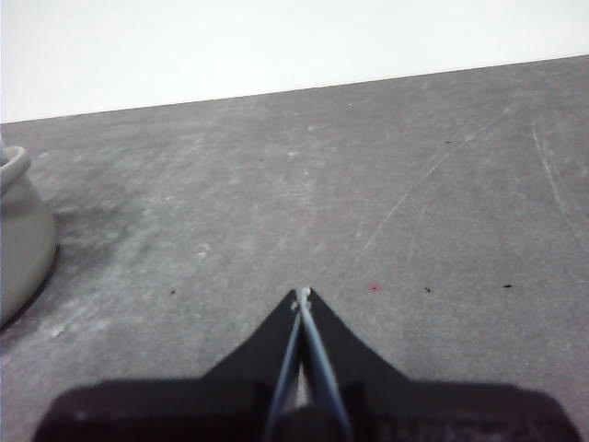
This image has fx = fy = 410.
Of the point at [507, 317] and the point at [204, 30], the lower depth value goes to the point at [507, 317].
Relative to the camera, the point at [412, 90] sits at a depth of 0.650 m.
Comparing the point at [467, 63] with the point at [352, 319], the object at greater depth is the point at [467, 63].
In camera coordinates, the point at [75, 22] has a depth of 0.725 m.
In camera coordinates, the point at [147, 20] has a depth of 0.713 m.
